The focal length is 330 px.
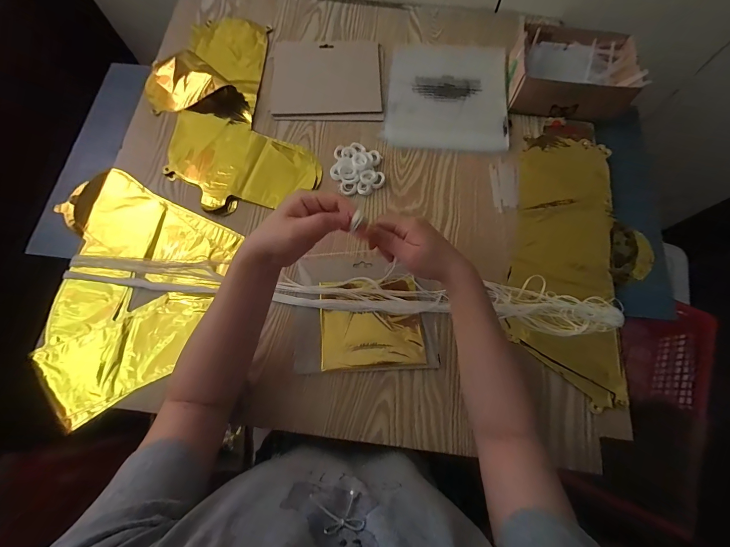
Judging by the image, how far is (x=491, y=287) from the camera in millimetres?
478

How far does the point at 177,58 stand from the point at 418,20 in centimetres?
46.7

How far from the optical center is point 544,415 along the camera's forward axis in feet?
1.433

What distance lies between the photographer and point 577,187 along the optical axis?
533 millimetres

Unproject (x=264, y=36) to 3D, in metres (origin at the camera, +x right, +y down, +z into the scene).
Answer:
(-0.195, -0.462, 0.635)

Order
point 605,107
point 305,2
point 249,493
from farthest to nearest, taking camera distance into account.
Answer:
point 305,2
point 605,107
point 249,493

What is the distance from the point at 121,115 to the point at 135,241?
12.18 inches

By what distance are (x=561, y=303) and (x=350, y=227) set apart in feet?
1.114

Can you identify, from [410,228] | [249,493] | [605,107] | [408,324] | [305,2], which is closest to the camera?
[249,493]

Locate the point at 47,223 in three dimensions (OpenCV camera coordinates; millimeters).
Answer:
(-522, -82, 537)

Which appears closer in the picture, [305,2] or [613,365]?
[613,365]

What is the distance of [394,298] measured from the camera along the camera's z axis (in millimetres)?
467

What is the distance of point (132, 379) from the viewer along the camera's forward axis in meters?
0.442

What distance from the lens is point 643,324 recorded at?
877 mm

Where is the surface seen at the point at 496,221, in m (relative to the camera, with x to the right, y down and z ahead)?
(0.207, -0.082, 0.515)

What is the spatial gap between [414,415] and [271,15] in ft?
2.533

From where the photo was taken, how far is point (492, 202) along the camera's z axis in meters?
0.525

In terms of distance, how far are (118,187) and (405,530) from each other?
0.615 metres

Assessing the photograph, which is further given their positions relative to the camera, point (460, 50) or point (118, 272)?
point (460, 50)

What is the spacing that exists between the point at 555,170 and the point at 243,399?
599mm

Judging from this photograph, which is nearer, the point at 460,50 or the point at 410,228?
the point at 410,228

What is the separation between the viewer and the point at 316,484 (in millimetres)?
296

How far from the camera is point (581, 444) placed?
16.66 inches
